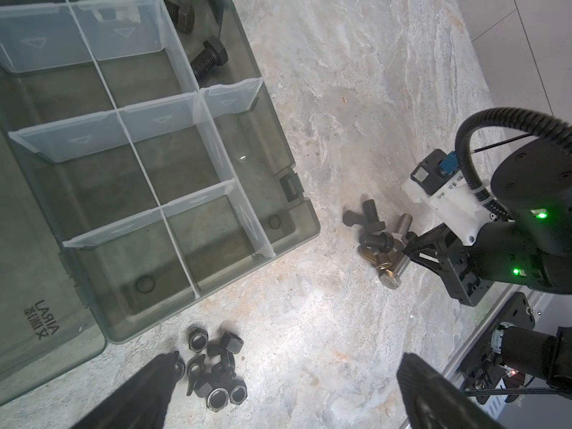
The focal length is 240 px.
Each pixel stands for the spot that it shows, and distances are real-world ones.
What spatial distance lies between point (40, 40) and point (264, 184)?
8.06 inches

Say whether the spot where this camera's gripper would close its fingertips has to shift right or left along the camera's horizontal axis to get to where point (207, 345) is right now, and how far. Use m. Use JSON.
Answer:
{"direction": "left", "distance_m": 0.077}

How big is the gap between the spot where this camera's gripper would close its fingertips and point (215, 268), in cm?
17.2

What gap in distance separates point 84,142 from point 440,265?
1.162 feet

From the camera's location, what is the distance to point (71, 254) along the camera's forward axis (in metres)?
0.172

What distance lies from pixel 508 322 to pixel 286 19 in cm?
57.1

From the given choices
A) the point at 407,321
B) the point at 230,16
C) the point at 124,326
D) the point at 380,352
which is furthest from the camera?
the point at 407,321

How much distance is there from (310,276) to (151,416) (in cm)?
22.7

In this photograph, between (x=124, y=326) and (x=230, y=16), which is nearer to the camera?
(x=124, y=326)

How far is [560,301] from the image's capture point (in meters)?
0.483

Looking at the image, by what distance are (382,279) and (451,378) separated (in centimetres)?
20.0

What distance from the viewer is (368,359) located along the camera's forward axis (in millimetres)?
307

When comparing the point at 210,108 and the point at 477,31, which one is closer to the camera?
the point at 210,108

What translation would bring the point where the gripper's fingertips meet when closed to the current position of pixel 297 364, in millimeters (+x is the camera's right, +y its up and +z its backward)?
(14, -107, -178)

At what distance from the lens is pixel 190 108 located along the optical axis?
21.7 cm

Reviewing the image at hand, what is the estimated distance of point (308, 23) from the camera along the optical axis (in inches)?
13.00

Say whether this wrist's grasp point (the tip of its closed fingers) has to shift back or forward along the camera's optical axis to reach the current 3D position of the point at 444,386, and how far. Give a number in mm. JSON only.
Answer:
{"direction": "back", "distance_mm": 23}

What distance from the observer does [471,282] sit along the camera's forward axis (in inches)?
10.06

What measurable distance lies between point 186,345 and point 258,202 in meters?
0.153

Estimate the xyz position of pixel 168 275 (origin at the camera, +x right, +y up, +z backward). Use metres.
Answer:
(-0.114, -0.055, -0.230)

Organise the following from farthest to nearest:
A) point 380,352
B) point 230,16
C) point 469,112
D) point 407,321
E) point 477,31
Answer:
point 477,31 > point 469,112 > point 407,321 > point 380,352 > point 230,16

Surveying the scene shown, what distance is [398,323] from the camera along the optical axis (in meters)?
0.334

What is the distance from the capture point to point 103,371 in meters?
0.203

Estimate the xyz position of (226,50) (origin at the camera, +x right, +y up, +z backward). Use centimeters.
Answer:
(-6.5, 16.6, -26.9)

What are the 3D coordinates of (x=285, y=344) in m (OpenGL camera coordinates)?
(-0.001, -0.139, -0.267)

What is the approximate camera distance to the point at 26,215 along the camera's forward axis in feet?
0.645
